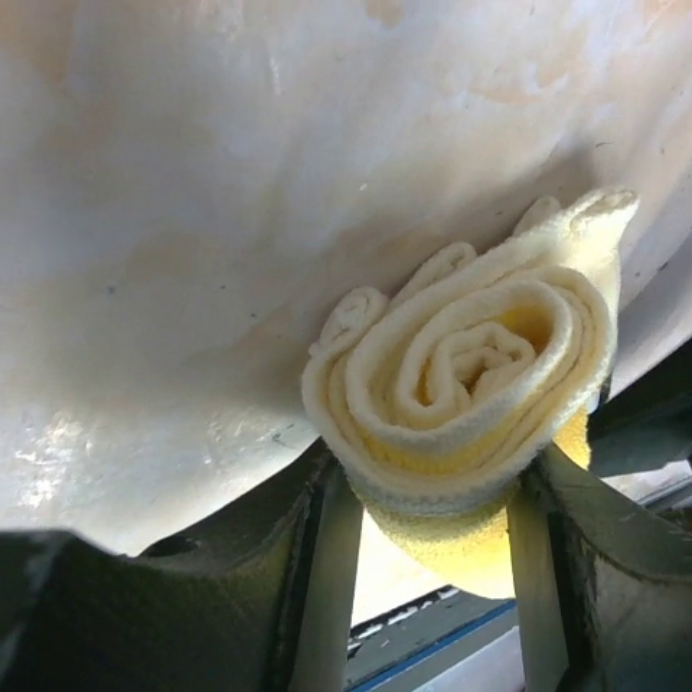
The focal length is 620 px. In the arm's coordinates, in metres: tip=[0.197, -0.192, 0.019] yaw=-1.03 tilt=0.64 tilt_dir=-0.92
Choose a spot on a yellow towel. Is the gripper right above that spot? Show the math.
Yellow towel: at (454, 374)
Spot straight below the gripper: (399, 390)
Offset right in the image: about -0.004 m
Offset up in the image: about 0.033 m
Image right, in the arm's axes = (cos(yaw), sin(yaw)) = (cos(-1.03), sin(-1.03)) = (0.515, -0.857)
Image up, in the arm's axes = (-sin(yaw), cos(yaw)) = (0.857, 0.515)
Move = offset right * image right + offset up * image up = -0.004 * (0.515, -0.857) + 0.033 * (0.857, 0.515) = (0.026, 0.020) m
New position = tip + move = (0.197, -0.192) + (0.026, 0.020) = (0.223, -0.172) m
Distance to move = sqrt(0.026^2 + 0.020^2) = 0.033 m
Lined up (within 0.02 m)? 0.033 >= 0.02, so no
